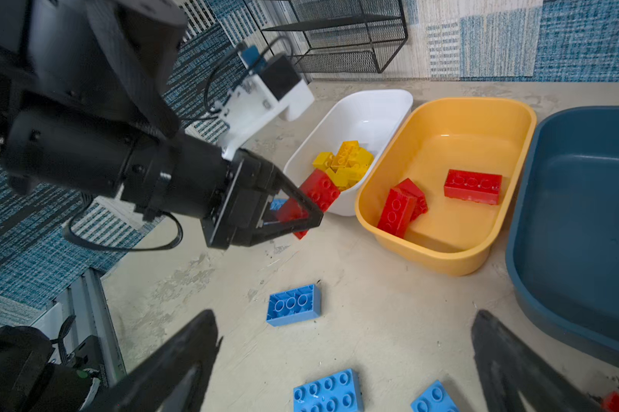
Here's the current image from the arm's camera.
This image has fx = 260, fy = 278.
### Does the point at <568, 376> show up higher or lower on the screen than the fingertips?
Lower

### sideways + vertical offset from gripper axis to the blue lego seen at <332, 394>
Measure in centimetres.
Left: 1.3 centimetres, down: 19.1 centimetres

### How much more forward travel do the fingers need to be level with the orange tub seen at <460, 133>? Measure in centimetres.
About 34.5 centimetres

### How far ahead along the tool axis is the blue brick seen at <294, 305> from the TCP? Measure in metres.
About 0.158 metres

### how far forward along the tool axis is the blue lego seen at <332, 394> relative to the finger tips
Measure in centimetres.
About 7.4 centimetres

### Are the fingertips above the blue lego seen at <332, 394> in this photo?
Yes

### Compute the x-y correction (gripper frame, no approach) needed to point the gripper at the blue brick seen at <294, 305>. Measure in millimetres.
Left: 64 millimetres, down: 179 millimetres

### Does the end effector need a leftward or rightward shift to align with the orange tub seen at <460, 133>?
Right

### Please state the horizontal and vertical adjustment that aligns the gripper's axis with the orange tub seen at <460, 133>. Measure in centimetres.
Right: 18.3 centimetres, down: 3.0 centimetres

